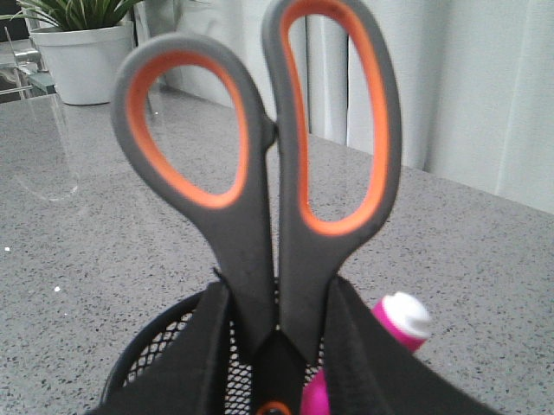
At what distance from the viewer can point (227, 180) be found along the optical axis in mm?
477

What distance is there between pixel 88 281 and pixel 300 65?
1.304 ft

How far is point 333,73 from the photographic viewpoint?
53.1 centimetres

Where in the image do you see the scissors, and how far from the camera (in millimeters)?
(259, 172), 98 millimeters

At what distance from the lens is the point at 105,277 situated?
0.324m

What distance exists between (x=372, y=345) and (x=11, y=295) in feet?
1.033

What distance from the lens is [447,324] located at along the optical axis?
0.263 m

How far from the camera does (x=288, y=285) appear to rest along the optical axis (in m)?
0.103

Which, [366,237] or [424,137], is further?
[424,137]

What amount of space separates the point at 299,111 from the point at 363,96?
43.3 centimetres

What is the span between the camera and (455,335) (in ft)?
0.839

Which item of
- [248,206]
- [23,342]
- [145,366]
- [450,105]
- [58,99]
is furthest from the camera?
[58,99]

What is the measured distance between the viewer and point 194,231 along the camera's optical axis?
1.239ft

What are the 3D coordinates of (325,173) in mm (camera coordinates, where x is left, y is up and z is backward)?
(-51, 29, -482)

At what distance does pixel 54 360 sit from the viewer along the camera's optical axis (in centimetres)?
25.2

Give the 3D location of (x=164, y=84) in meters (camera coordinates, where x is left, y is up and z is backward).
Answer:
(0.258, 0.256, -0.952)

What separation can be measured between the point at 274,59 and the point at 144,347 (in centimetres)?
10.1

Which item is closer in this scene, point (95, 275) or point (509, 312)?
point (509, 312)
